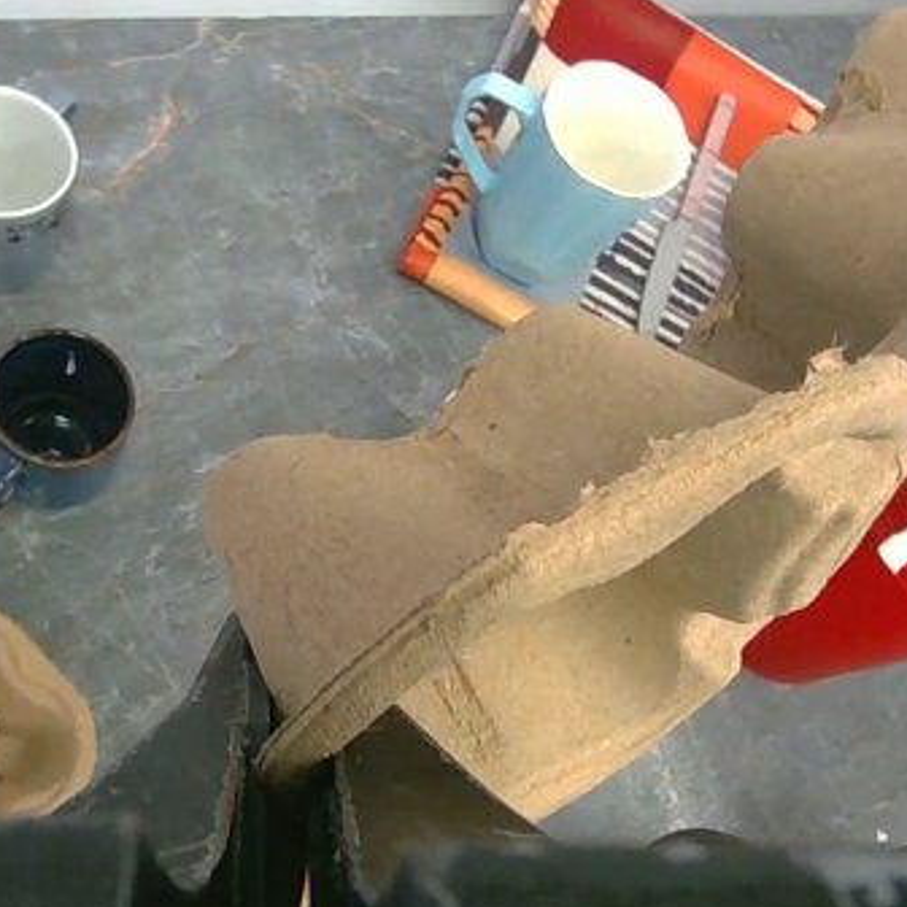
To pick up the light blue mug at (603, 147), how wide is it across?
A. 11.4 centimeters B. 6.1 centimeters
A
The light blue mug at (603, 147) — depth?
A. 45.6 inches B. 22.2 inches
B
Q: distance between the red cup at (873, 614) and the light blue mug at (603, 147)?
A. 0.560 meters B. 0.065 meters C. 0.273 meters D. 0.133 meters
C
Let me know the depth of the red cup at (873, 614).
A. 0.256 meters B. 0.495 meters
B
